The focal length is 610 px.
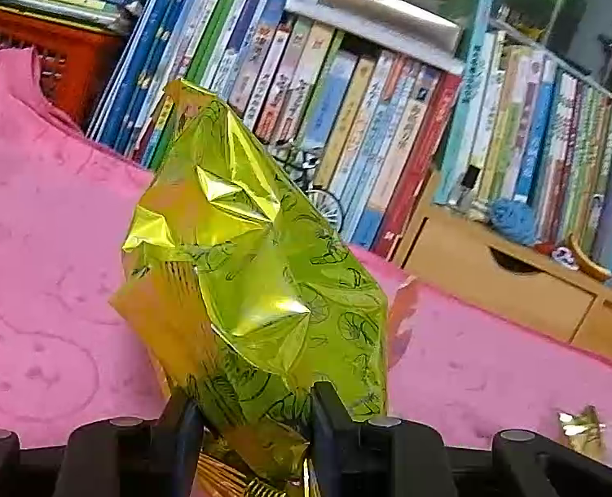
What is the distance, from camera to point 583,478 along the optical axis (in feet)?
0.27

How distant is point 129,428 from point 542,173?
69.2 cm

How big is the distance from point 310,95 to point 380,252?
0.620 ft

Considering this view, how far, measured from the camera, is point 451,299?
0.66m

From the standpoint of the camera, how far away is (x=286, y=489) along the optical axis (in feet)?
0.46

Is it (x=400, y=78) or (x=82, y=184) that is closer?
(x=82, y=184)

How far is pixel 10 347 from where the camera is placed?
0.937 ft

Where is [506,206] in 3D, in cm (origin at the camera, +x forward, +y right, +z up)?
(68.0, 23.3, 4.8)

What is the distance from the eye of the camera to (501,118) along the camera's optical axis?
2.229ft

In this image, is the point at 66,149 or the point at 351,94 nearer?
the point at 66,149

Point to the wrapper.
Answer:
(256,273)

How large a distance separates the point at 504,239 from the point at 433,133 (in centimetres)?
14.7

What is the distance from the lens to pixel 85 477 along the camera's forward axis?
7.8 centimetres

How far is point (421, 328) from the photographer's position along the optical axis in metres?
0.54

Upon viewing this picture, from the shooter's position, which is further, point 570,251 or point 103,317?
point 570,251

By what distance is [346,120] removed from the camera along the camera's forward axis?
0.67 meters

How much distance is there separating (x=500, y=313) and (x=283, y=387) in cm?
59.0

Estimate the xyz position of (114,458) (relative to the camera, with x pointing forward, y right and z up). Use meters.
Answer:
(0.085, -0.029, -0.032)
